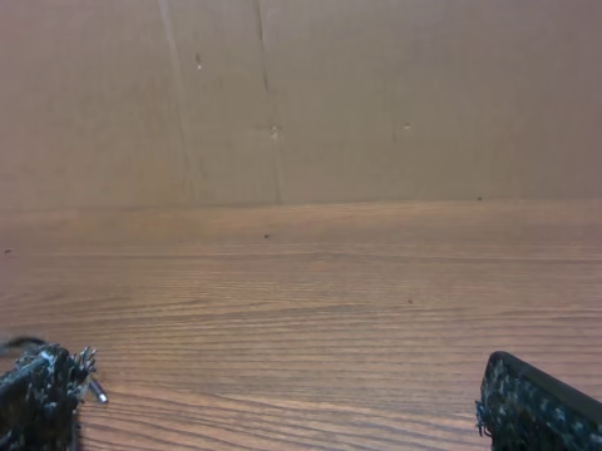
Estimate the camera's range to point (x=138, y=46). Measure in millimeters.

Approx. 591 mm

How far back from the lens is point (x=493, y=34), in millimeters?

Approx. 508 mm

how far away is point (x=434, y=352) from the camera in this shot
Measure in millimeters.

Approx. 339 mm

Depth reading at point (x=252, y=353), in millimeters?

Approx. 359 mm

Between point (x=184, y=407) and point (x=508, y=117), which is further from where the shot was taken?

Point (x=508, y=117)

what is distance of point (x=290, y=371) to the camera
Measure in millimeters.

Approx. 337 mm

